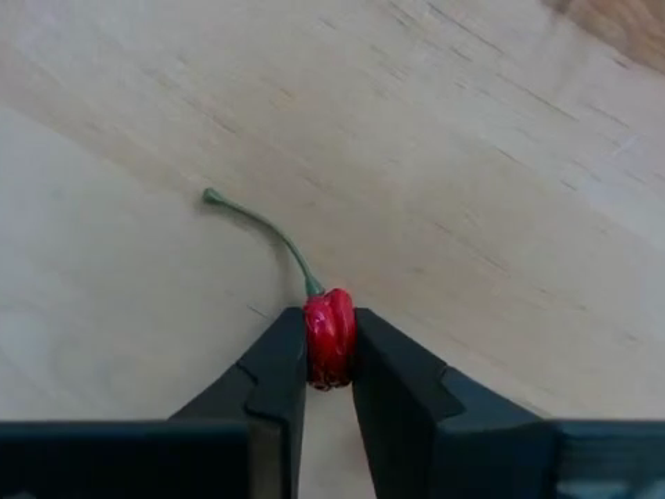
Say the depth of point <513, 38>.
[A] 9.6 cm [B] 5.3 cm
[A] 9.6 cm
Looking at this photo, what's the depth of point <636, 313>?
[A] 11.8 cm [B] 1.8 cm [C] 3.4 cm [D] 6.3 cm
[A] 11.8 cm
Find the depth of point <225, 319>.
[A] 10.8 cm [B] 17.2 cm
[A] 10.8 cm
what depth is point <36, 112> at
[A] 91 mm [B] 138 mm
[A] 91 mm
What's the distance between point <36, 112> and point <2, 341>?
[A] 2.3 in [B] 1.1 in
[A] 2.3 in
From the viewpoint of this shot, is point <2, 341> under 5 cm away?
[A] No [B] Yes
[A] No
